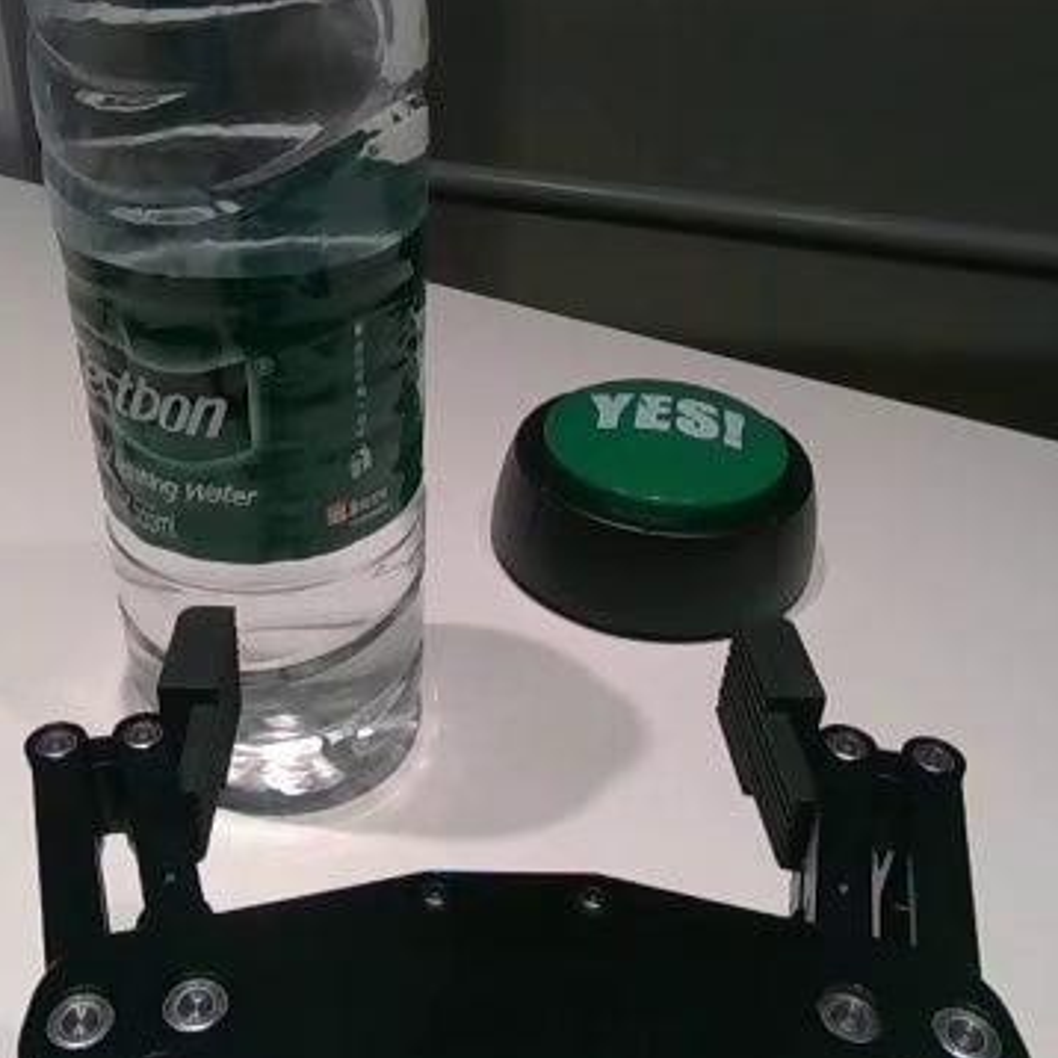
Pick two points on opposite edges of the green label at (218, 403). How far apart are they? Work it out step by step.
Actual size ≈ 6.0 cm
Edges: (90, 409), (421, 395)
Size in pixels = √((421 − 90)² + (409 − 395)²) = 331 px
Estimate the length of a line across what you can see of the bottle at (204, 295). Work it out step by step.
Actual size ≈ 6.0 cm
Edges: (72, 295), (424, 295)
Size in pixels = 424 − 72 = 352 px
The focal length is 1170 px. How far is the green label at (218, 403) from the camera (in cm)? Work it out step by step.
Distance = focal length × actual size ÷ size in pixels = 1170 × 6.0 ÷ 331 = 21.2 cm
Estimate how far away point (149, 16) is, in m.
0.162
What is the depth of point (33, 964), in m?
0.224
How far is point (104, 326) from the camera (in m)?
0.195
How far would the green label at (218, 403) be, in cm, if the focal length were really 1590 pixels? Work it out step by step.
Distance = focal length × actual size ÷ size in pixels = 1590 × 6.0 ÷ 331 = 28.8 cm
